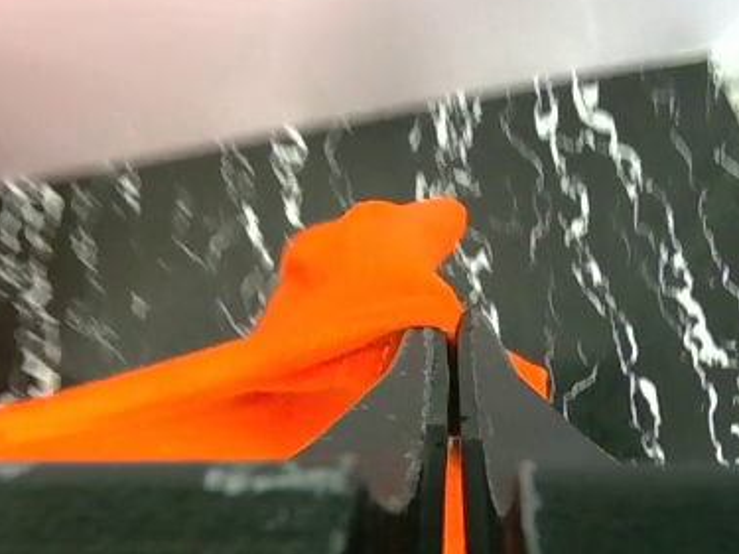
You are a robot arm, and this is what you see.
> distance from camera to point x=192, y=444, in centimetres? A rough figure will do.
Looks like 16 cm.
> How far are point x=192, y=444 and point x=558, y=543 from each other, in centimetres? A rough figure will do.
I'd say 14 cm.
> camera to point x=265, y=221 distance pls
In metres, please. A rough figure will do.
Close to 0.63 m.
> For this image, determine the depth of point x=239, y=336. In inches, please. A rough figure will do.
Somewhere near 23 in.
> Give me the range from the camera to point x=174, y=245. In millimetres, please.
The depth is 628 mm.
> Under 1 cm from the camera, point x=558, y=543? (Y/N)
N.
